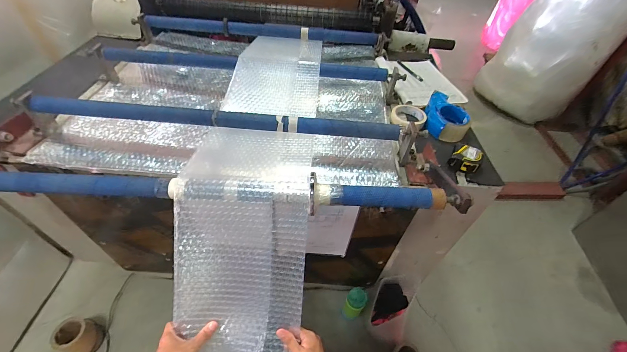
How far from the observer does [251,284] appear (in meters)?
0.494

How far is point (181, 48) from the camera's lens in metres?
1.018

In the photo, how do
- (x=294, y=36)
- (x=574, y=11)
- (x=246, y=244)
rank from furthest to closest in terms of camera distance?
(x=574, y=11) > (x=294, y=36) > (x=246, y=244)

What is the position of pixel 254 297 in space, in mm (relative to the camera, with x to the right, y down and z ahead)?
(-105, 217, 489)

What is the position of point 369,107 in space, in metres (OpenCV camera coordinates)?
(0.164, -0.200, 0.802)

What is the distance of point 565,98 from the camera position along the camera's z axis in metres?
1.806

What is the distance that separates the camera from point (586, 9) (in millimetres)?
1635

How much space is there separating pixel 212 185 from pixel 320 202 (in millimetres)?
186

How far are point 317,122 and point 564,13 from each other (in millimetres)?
2160

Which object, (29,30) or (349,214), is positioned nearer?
(349,214)

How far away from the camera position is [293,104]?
67.5 cm

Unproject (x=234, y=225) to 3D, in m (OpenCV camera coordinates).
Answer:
(-0.137, 0.085, 0.476)

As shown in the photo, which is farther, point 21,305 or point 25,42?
point 21,305

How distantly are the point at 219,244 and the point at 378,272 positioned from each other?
0.633m

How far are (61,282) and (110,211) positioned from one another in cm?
66.5

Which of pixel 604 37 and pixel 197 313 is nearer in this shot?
pixel 197 313

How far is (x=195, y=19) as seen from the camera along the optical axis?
3.252ft

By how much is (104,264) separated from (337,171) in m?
1.216

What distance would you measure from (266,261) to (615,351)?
153.7 cm

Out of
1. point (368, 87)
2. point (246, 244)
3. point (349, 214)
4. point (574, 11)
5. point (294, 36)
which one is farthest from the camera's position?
point (574, 11)

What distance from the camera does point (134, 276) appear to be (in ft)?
3.800

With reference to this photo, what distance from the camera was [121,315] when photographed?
3.578ft

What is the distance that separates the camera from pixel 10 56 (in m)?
0.880
